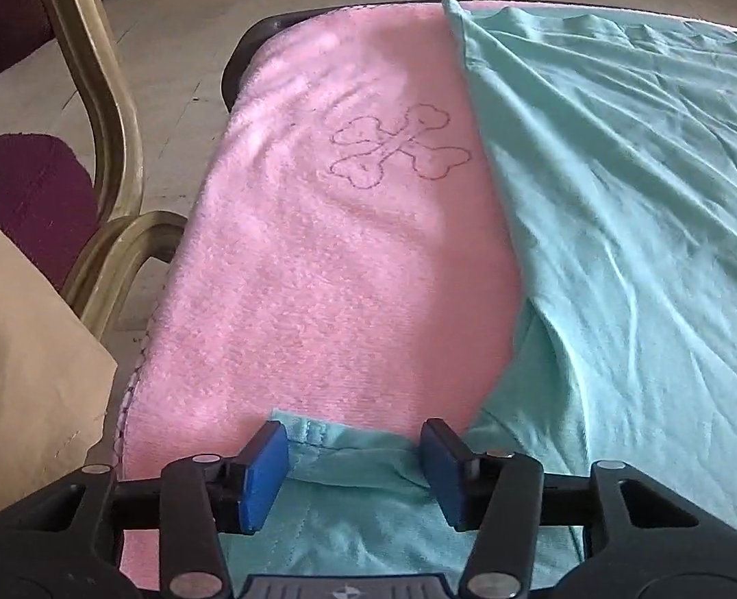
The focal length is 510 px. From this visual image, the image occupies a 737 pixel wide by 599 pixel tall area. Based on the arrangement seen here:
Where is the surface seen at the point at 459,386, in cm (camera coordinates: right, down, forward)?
(3.1, 2.9, 17.1)

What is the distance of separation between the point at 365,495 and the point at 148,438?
8.6 centimetres

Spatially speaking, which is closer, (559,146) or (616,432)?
(616,432)

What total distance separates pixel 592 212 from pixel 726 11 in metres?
1.655

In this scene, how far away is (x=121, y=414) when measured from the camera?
0.175 meters

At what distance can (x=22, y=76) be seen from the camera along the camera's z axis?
1.404m

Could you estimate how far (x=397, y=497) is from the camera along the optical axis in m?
0.140

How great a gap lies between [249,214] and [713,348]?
20.7cm

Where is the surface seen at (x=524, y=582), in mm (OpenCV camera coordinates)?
(22, 39, 60)

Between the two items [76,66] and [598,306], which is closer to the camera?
[598,306]

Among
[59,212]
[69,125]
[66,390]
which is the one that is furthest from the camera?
[69,125]

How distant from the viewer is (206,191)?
245mm

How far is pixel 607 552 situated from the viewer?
0.063 metres

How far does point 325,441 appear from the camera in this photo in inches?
6.06

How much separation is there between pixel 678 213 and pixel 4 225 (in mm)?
308

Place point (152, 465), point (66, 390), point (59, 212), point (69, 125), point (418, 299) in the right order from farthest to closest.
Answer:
point (69, 125) → point (59, 212) → point (418, 299) → point (152, 465) → point (66, 390)

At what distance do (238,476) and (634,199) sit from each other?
19.4cm

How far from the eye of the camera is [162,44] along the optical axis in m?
1.241

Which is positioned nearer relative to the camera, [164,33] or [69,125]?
[69,125]

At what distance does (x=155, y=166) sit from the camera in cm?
87.9

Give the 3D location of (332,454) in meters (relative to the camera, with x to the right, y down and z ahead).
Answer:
(-0.011, 0.047, 0.149)

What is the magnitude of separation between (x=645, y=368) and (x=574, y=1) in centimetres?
136.6

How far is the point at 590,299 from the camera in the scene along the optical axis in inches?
6.85
